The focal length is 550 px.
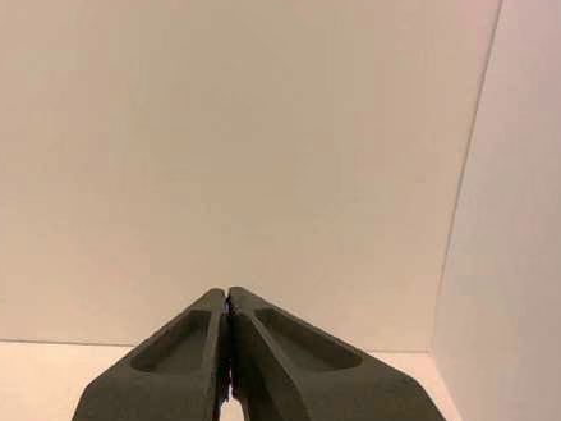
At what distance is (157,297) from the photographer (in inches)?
24.98

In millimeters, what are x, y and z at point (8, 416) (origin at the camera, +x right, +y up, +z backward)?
(-286, -218, -532)

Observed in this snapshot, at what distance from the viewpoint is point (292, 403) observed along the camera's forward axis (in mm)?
83

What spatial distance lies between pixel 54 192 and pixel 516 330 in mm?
480

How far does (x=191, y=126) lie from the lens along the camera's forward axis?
56.0 cm

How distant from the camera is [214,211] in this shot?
1.971 ft

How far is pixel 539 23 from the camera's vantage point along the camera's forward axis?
0.514 metres

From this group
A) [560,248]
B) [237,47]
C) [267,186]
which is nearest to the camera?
[560,248]

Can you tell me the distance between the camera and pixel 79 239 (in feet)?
1.948

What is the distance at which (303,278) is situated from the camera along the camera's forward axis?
64.8 centimetres

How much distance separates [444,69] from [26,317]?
0.547m

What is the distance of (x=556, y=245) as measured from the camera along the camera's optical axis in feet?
1.591

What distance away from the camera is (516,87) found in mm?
544

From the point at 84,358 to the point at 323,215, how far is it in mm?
328

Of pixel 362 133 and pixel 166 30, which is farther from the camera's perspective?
pixel 362 133

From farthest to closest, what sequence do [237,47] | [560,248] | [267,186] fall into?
[267,186] > [237,47] > [560,248]

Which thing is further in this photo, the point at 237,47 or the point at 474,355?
the point at 474,355

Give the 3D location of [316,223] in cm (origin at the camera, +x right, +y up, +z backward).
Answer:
(3.7, -1.4, -62.3)

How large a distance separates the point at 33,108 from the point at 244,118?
0.718 ft

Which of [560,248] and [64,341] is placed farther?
[64,341]

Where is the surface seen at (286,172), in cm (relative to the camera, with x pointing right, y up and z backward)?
(0.5, 4.1, -59.4)

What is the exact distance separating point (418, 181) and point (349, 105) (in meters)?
0.117
